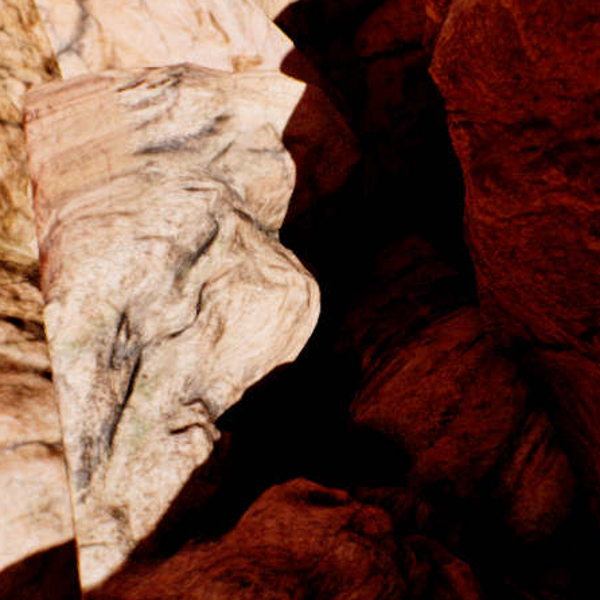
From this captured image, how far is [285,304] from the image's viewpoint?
9640mm

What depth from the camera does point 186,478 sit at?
750cm

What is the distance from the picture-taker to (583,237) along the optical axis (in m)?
4.98

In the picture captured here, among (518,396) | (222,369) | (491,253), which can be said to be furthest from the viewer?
(518,396)

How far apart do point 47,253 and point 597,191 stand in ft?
26.0

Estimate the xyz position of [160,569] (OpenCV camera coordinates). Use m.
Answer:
(-1.80, 3.58, 6.05)

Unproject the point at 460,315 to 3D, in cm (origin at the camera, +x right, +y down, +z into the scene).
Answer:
(478, 45, 1220)

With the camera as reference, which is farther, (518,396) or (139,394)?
(518,396)

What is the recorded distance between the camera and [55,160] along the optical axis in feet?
26.6

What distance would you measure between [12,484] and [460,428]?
9.29 m

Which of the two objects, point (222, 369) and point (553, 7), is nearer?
point (553, 7)

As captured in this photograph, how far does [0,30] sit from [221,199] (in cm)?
595

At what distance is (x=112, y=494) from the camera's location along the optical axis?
6848 millimetres

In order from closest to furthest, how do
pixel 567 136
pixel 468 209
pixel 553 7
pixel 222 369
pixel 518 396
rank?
pixel 553 7 → pixel 567 136 → pixel 468 209 → pixel 222 369 → pixel 518 396

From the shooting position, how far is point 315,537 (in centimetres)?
635

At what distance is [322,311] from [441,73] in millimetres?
10027

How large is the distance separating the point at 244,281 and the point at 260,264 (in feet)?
1.93

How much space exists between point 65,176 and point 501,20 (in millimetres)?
7227

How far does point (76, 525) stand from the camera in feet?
20.7

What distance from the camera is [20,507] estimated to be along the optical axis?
6.66 m

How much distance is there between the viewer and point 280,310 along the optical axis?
31.3 ft

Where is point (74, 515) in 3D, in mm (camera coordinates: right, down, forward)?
(-3027, 2954, 6374)

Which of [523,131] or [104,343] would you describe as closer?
[523,131]
